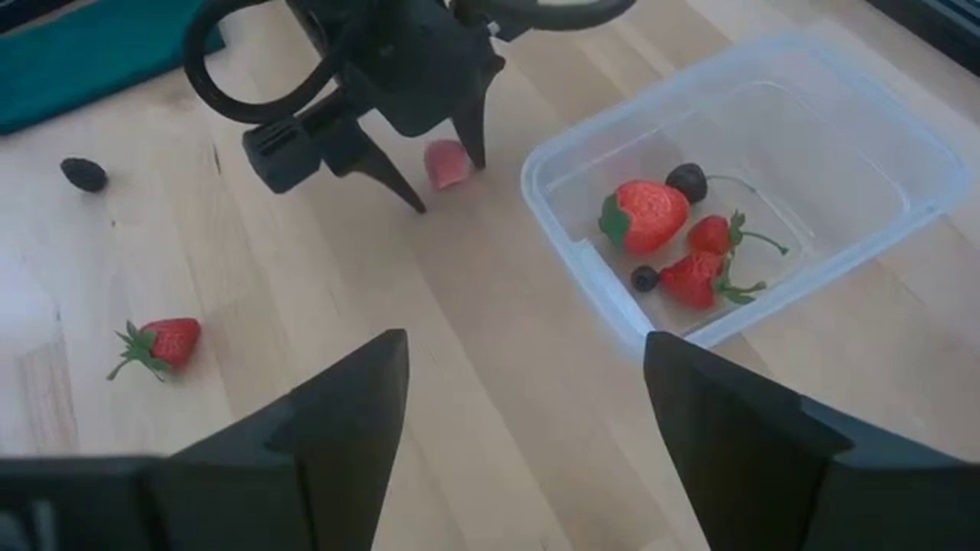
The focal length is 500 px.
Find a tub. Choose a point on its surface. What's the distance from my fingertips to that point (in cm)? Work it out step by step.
Where the fingertips would meet: pixel (537, 359), depth: about 10.9 cm
Tub: pixel (858, 140), depth: about 25.2 cm
Ahead = object depth - fingertip depth = 25.2 - 10.9 = 14.3 cm
Right of the fingertips: about 18.0 cm
Down from the fingertips: about -8.8 cm
Straight-line distance = sqrt(ahead^2 + right^2 + down^2) = sqrt(14.3^2 + 18.0^2 + (-8.8)^2) = 24.6 cm
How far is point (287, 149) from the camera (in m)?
0.261
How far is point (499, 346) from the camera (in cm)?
29.9
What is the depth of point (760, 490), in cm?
6.9
